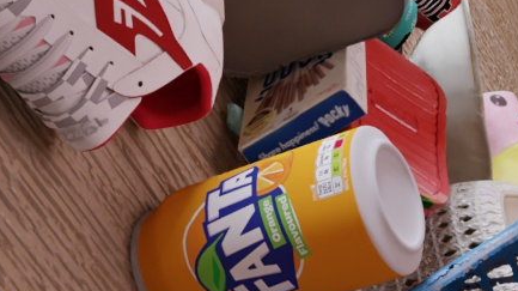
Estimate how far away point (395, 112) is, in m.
0.729
